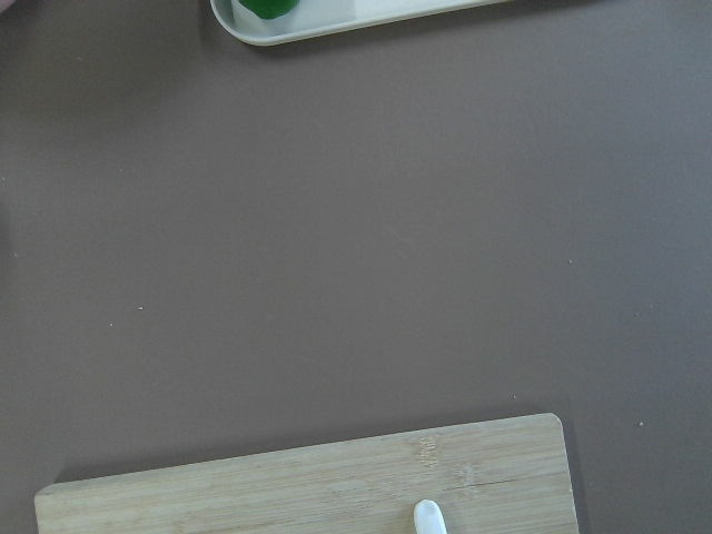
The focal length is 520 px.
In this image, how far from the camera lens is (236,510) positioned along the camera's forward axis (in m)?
0.318

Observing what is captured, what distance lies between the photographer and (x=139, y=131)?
0.347 meters

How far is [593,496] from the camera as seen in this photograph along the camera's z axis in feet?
1.092

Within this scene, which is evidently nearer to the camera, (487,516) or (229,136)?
(487,516)

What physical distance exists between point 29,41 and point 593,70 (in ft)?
1.254

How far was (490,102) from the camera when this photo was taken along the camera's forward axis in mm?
346

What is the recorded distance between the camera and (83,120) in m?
0.347

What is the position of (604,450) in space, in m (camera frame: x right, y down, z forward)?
(0.161, 0.117, 0.334)

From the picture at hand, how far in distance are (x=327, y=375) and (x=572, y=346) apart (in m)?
0.161

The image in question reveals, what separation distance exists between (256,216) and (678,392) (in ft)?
0.981

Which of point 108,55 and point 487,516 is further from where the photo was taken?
point 108,55

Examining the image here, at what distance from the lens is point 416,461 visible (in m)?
0.319

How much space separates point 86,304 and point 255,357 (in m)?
0.118

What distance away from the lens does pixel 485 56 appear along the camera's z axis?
34.7 centimetres

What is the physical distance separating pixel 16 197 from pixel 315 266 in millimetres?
206

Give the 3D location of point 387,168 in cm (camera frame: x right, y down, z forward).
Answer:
(2.1, -6.8, 34.4)

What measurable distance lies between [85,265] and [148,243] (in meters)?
0.045

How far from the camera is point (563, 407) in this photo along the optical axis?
336 millimetres

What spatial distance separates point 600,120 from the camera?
34.5 centimetres

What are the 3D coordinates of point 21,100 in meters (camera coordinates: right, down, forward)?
(-0.227, -0.115, 0.348)
